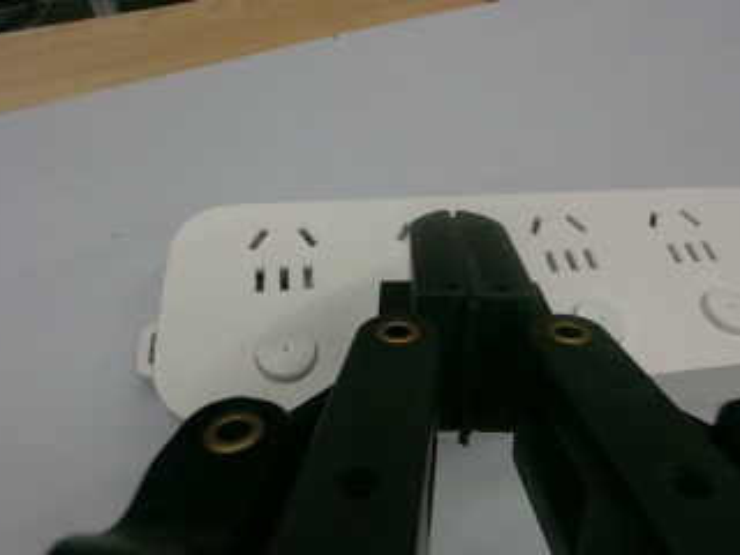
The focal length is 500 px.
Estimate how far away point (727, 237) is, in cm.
16.7
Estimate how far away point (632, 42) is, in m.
0.304
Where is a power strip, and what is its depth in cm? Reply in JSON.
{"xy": [572, 287], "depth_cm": 14.8}
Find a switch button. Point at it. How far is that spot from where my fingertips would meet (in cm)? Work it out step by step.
Where the fingertips would meet: at (461, 286), depth ≈ 11.2 cm
Switch button: at (285, 352), depth ≈ 12.3 cm
Forward = object depth - fingertip depth = 12.3 - 11.2 = 1.1 cm
Right of the fingertips ≈ -4.2 cm
Down from the fingertips ≈ 1.6 cm
Distance = √(forward² + right² + down²) = √(1.1² + (-4.2)² + 1.6²) = 4.6 cm
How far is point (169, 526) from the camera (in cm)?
4.9
